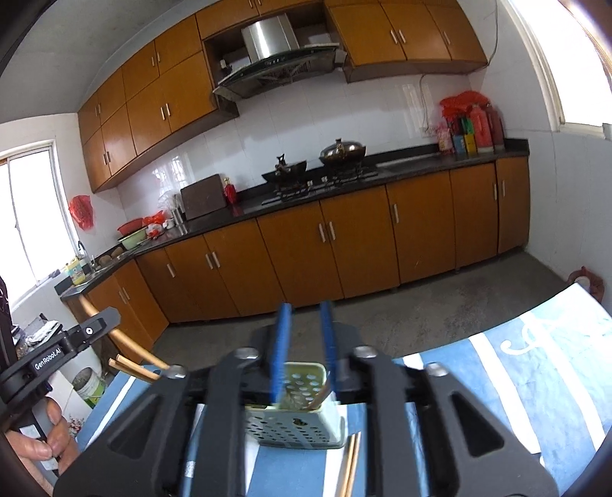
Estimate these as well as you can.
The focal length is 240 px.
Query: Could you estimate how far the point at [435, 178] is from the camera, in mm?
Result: About 1171mm from the camera.
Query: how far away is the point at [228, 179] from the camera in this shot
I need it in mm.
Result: Maybe 1839mm.
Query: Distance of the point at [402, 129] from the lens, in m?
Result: About 1.58m.
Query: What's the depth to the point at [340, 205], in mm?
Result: Close to 1289mm.
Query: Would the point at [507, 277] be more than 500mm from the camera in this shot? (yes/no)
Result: Yes.
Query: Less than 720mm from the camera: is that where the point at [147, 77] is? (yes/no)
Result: No.
